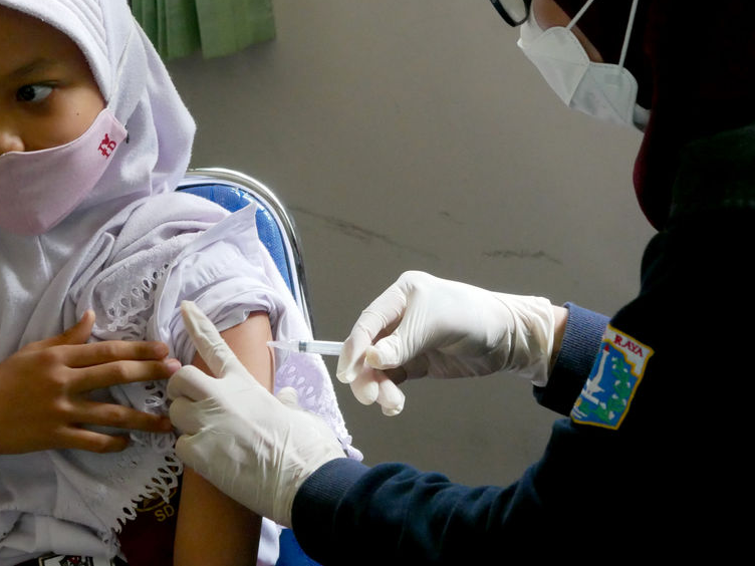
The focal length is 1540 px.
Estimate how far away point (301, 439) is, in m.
1.083
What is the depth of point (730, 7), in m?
0.965
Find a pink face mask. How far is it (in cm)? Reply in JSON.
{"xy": [34, 179], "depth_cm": 108.9}
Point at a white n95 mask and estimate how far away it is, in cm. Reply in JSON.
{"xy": [576, 63], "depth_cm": 113.5}
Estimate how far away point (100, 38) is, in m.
1.117
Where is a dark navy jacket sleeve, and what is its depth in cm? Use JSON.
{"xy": [572, 359], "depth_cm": 121.5}
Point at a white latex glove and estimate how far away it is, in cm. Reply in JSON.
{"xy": [244, 428], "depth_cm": 107.4}
